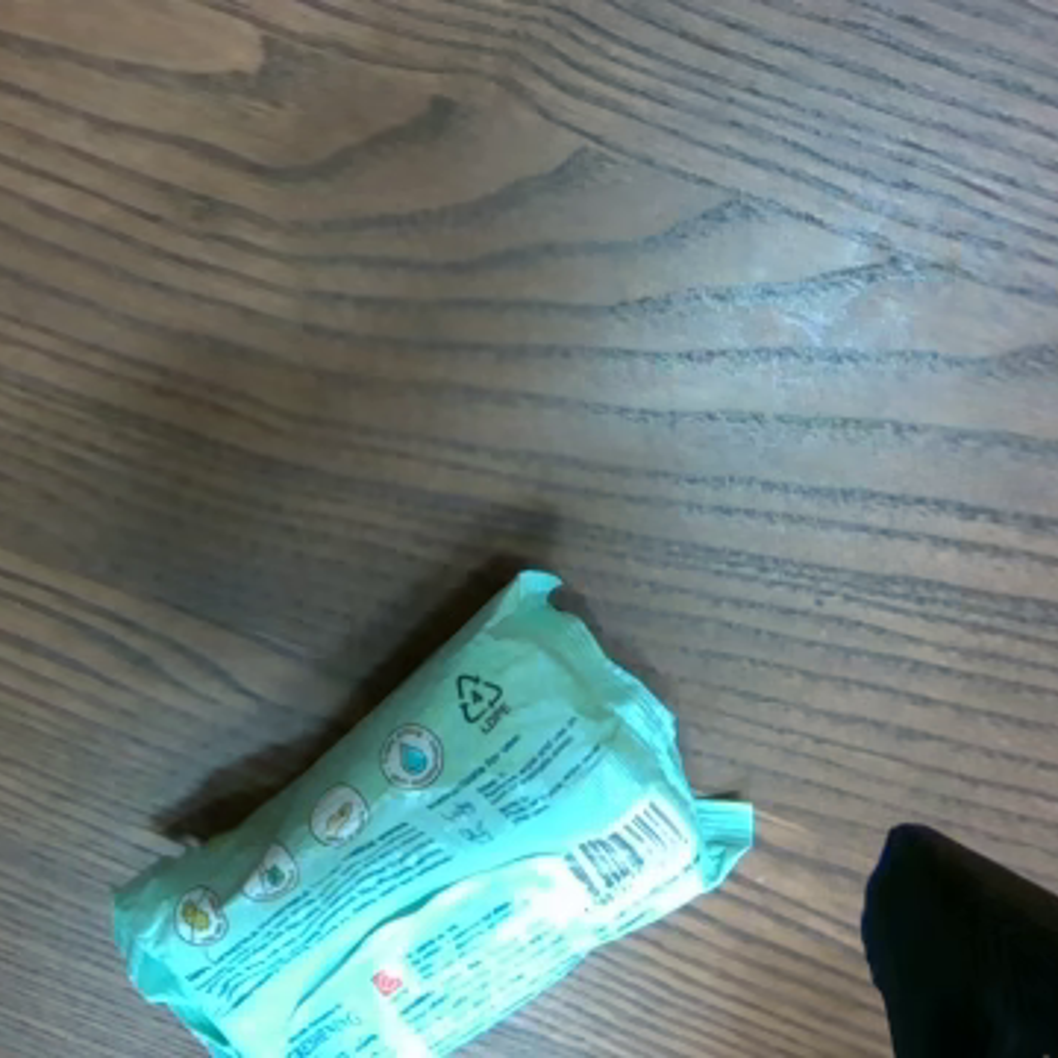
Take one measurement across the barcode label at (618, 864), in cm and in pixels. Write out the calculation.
Real size ~ 2.4 cm
Edge pixels: (585, 887), (681, 824)
Size in the image = sqrt((681 - 585)**2 + (887 - 824)**2) = 115 px
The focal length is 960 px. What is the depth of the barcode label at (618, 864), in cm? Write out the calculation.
Depth = focal length * real size / size in the image = 960 * 2.4 / 115 = 20.0 cm
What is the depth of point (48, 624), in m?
0.221
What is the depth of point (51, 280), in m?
0.205
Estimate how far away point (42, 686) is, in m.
0.225
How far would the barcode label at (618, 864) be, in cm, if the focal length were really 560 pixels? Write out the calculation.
Depth = focal length * real size / size in the image = 560 * 2.4 / 115 = 11.7 cm
